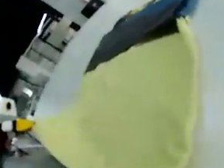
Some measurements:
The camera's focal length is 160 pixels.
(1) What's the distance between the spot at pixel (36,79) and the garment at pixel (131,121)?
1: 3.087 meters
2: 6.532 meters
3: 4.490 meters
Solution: 2
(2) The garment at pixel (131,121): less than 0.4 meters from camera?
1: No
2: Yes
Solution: 2
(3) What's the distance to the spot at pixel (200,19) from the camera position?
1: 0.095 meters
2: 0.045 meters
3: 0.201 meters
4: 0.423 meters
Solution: 3
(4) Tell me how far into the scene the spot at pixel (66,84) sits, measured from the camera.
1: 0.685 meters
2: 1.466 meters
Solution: 1
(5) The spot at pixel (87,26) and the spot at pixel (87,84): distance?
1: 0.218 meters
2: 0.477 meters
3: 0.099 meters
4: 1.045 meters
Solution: 4
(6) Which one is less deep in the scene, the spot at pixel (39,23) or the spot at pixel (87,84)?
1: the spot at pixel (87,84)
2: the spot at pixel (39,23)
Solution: 1
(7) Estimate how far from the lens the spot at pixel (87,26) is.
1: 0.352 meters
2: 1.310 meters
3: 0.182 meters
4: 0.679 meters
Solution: 2
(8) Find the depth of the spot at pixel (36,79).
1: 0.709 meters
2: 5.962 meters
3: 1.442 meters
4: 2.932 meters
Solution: 2
